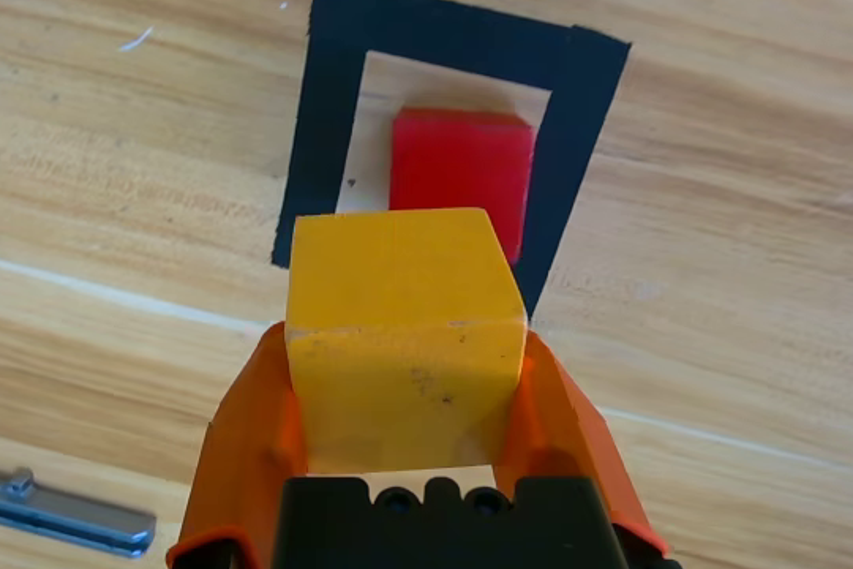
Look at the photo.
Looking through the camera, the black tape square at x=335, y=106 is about 21.3 cm away.
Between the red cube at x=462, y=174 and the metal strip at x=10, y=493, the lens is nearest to the red cube.
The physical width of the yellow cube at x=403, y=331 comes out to 4.4 cm.
